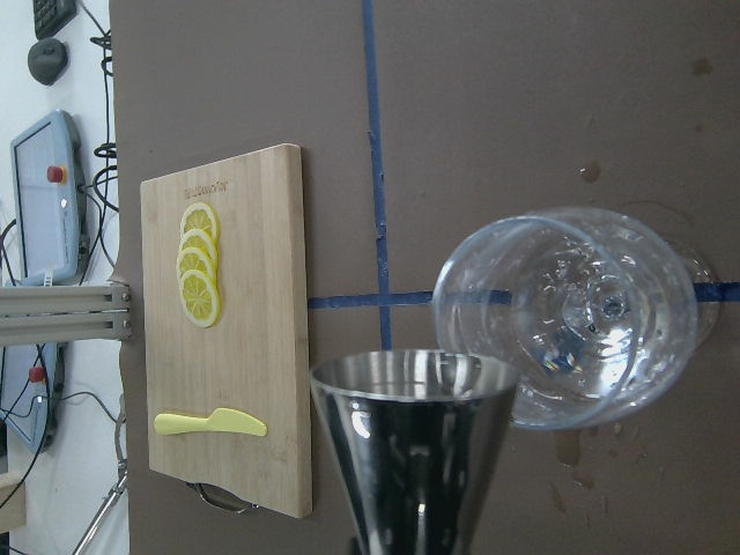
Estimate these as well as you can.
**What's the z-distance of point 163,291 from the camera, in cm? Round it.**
59

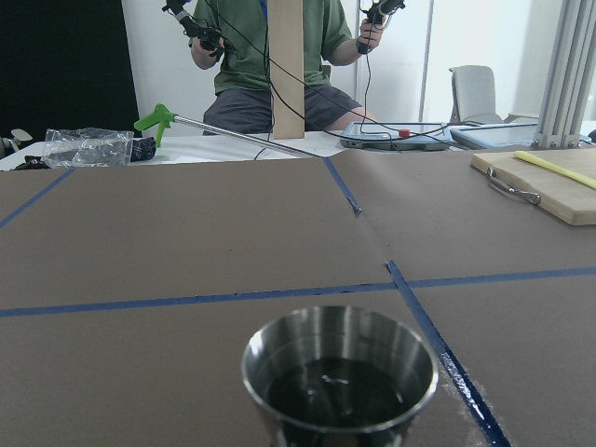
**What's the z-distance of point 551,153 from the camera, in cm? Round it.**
66

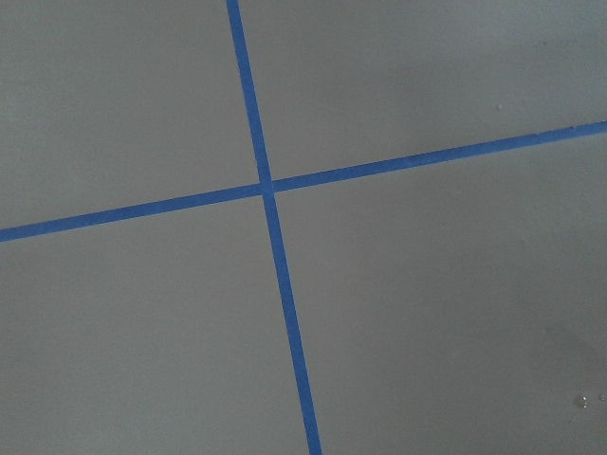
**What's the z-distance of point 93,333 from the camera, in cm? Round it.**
36

